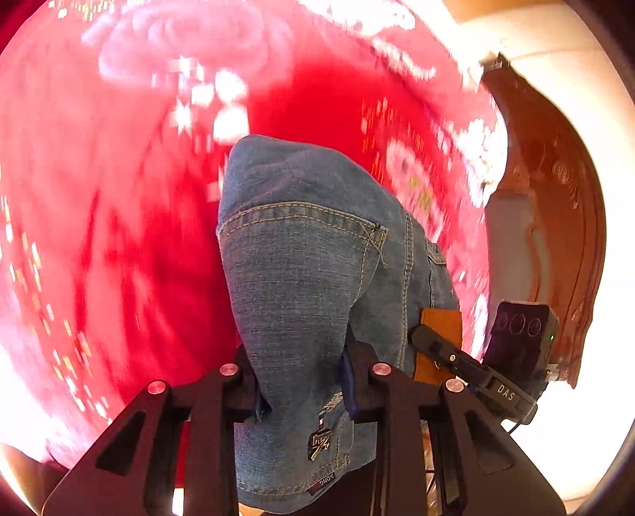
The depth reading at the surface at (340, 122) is 0.27m.
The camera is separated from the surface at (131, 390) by 0.11m.
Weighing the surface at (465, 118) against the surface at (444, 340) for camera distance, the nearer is the surface at (444, 340).
